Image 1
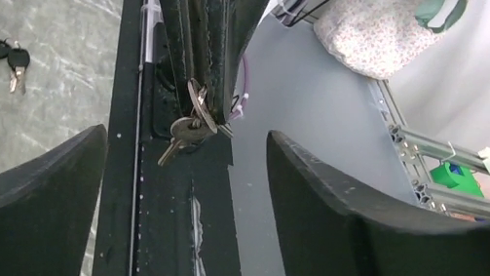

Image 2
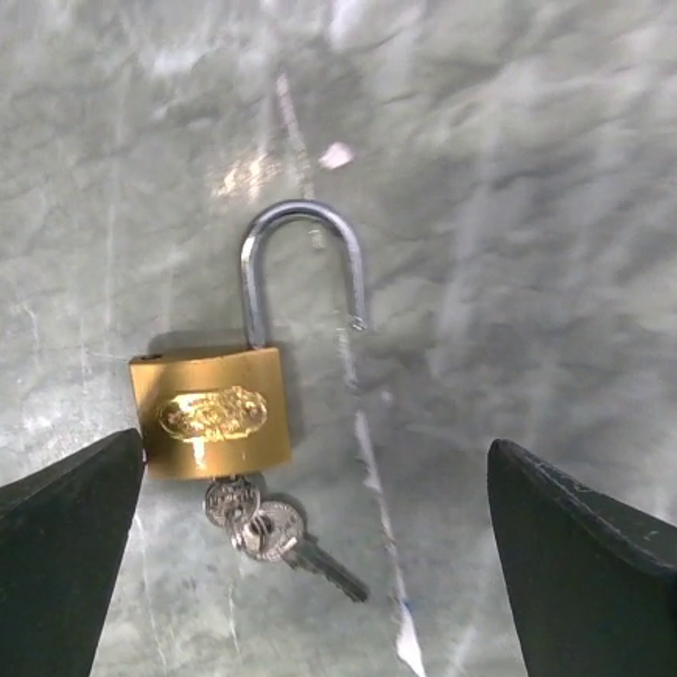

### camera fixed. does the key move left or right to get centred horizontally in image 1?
Right.

